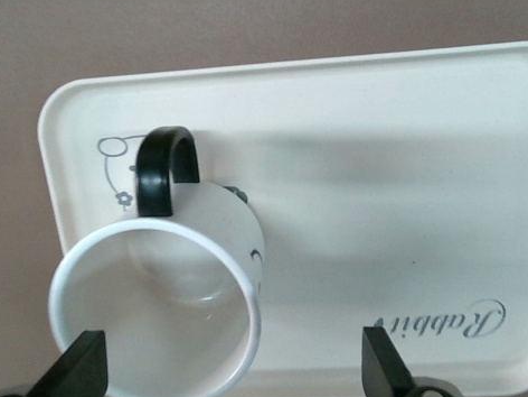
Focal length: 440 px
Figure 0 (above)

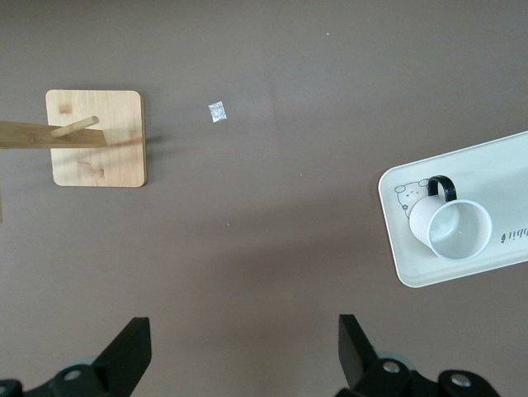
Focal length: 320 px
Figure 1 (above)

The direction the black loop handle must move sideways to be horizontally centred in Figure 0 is right.
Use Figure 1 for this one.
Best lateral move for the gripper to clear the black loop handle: left.
